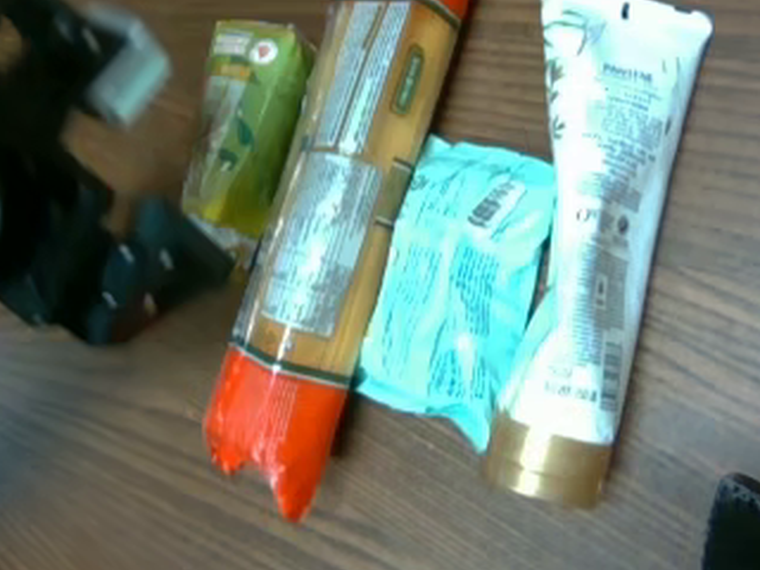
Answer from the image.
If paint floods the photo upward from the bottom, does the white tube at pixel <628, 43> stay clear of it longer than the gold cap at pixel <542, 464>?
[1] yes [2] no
1
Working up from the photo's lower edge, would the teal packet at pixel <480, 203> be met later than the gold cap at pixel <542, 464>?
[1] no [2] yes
2
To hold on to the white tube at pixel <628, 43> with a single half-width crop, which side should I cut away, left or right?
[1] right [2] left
2
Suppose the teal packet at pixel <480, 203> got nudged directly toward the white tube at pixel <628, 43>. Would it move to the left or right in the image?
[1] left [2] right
2
